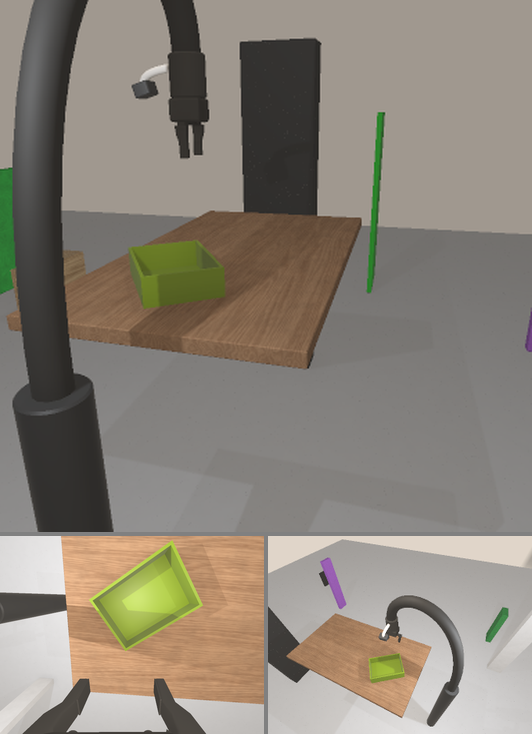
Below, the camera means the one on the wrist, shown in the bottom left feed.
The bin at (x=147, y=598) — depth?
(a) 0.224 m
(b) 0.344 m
(b) 0.344 m
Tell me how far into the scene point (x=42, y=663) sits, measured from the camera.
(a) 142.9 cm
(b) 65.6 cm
(a) 142.9 cm
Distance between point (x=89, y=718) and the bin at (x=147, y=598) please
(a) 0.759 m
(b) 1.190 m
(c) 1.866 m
(c) 1.866 m
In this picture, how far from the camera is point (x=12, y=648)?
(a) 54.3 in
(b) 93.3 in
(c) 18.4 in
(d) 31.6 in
(a) 54.3 in
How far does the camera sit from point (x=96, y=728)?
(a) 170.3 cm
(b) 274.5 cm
(a) 170.3 cm
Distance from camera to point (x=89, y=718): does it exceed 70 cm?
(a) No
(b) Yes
(b) Yes
